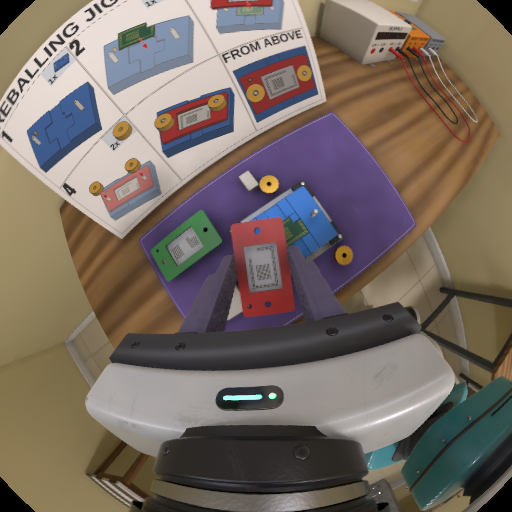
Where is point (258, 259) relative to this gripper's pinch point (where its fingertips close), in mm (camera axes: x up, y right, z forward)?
(2, -3, 2)

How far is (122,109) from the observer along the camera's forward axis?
0.16 m

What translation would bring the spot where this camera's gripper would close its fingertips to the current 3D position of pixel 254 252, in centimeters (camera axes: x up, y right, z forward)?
(0.9, -0.8, 0.3)

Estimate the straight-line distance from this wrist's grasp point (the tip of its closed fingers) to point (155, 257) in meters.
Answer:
0.16

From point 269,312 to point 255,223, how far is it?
0.09 meters

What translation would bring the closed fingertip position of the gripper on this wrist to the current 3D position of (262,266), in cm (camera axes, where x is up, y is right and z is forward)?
(-0.5, 0.1, 0.2)

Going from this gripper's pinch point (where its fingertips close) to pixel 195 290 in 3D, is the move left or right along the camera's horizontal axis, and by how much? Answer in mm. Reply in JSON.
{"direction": "left", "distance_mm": 91}

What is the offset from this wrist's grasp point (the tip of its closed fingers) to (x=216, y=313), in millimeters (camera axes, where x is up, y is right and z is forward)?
(-29, -30, -90)

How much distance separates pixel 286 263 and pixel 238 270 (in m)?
0.05

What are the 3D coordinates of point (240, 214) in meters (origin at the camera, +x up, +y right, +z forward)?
(0.056, -0.021, 0.271)

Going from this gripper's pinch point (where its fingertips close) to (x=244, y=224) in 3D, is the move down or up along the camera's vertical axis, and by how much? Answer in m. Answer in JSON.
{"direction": "up", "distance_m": 0.038}

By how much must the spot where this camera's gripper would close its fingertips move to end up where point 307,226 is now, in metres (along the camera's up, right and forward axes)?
(0.041, 0.057, 0.034)

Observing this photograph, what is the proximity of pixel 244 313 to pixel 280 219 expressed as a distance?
104mm

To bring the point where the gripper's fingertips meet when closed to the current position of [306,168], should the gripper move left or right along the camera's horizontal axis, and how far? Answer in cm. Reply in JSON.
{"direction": "right", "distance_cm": 6.5}

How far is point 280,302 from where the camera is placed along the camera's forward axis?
203 millimetres

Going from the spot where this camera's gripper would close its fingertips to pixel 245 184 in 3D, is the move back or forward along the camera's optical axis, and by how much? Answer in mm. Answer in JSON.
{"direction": "forward", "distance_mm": 53}

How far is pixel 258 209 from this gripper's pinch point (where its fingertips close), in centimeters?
8.8

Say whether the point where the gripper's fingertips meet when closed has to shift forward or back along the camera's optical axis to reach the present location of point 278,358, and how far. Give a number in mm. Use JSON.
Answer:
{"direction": "back", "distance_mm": 148}

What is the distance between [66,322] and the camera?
34.31 inches

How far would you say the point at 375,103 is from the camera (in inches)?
10.26
